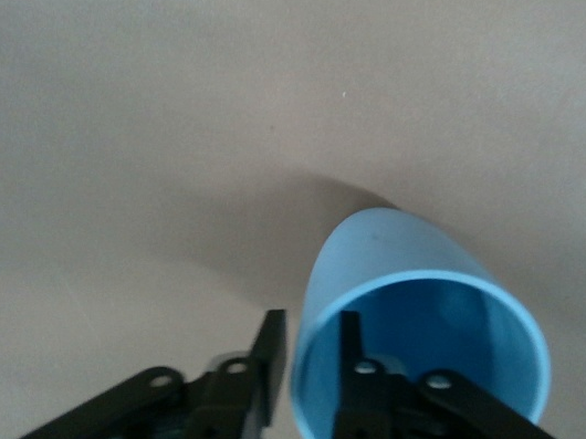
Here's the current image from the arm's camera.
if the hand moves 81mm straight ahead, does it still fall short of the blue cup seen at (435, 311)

No

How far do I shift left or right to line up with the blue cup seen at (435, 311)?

Right by 0.055m

